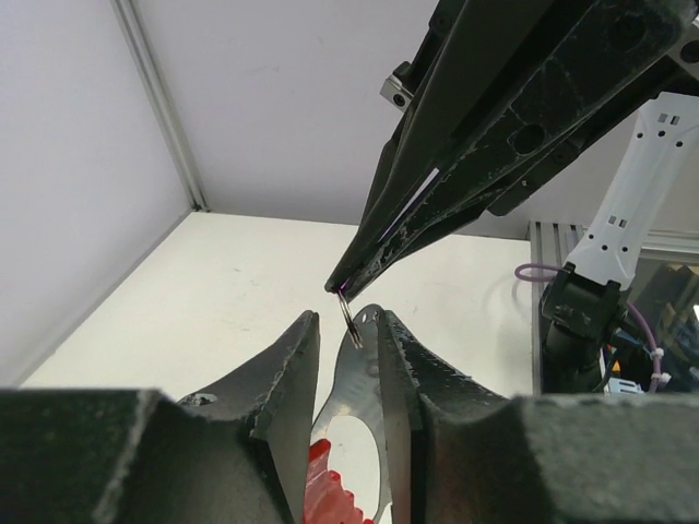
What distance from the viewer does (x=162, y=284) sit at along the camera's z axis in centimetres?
76.6

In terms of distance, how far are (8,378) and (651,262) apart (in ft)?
3.37

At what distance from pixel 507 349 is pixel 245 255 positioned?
48.6 centimetres

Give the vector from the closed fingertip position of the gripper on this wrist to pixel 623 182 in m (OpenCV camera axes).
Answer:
(0.279, -0.103, 0.284)

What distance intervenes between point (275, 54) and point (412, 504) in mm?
768

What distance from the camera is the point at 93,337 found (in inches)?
26.82

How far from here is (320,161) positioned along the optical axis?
827mm

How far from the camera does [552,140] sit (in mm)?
123

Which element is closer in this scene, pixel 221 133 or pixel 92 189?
pixel 92 189

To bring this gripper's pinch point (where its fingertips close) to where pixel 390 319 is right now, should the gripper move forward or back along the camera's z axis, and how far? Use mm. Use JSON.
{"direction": "back", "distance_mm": 20}

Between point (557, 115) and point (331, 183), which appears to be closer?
point (557, 115)

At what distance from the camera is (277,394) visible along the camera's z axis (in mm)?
78

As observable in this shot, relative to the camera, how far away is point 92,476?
1.20 inches

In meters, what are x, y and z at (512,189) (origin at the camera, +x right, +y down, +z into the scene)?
(0.066, -0.031, 0.174)

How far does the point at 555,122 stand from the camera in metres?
0.12

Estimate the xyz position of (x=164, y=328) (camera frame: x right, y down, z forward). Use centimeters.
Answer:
(-29.6, 9.9, 68.1)

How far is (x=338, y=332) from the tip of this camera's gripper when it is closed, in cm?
49.5

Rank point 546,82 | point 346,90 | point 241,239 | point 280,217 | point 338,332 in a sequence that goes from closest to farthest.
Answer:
point 546,82 → point 338,332 → point 346,90 → point 241,239 → point 280,217

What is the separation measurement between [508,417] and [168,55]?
0.92 metres

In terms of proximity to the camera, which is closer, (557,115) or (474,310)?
(557,115)

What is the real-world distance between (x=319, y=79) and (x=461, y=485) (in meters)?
0.76

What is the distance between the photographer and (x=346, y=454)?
49.4cm

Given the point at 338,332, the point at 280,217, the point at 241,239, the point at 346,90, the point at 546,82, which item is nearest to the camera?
the point at 546,82

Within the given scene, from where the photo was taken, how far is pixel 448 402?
0.235 feet

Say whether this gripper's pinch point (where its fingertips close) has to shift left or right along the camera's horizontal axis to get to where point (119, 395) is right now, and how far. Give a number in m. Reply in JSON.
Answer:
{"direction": "left", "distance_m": 0.019}

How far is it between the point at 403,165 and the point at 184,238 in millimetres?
818

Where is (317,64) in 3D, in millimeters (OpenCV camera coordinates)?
(-54, -333, 705)
